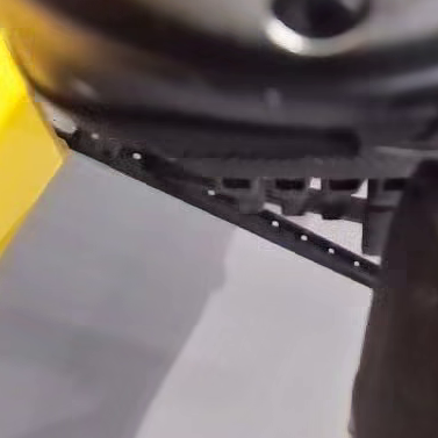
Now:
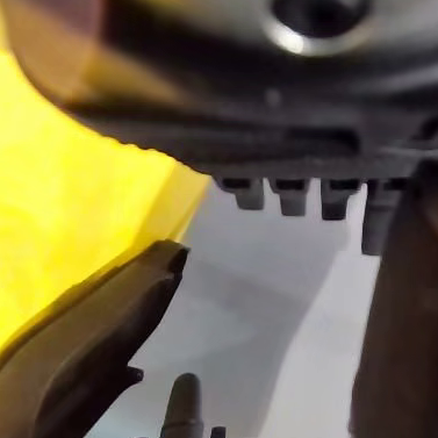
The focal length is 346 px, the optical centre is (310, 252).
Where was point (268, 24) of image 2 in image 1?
moved
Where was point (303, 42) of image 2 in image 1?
moved
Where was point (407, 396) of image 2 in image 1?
on the gripper
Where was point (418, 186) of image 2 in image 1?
on the gripper
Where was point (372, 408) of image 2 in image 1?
on the gripper
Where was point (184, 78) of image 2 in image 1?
on the gripper
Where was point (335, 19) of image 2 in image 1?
on the gripper
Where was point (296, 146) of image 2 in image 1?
on the gripper
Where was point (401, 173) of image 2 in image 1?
on the gripper
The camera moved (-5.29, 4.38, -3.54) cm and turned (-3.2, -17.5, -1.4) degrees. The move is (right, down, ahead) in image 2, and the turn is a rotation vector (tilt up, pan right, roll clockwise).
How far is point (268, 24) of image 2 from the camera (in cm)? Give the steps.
Same point in image 1: it moved, so can't triangulate
Depth ≈ 4.5 cm
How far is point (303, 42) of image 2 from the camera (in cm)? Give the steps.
Same point in image 1: it moved, so can't triangulate
Depth ≈ 4.6 cm
